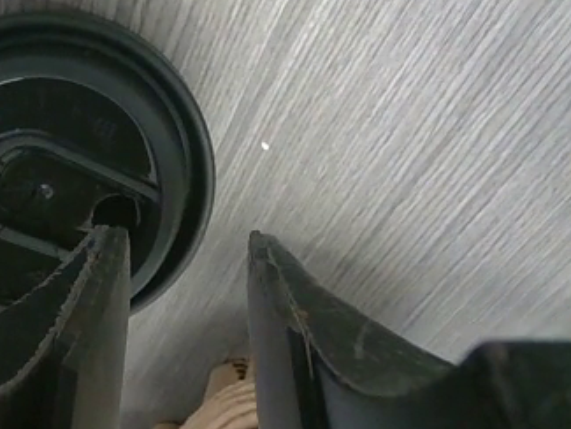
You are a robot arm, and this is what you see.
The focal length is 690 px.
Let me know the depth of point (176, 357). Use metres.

~0.319 m

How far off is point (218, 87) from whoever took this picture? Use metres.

~0.213 m

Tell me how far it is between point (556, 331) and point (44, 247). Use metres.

~0.251 m

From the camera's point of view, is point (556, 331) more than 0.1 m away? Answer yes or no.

yes

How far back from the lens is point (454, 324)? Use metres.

~0.317 m

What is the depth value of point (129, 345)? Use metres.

~0.309 m

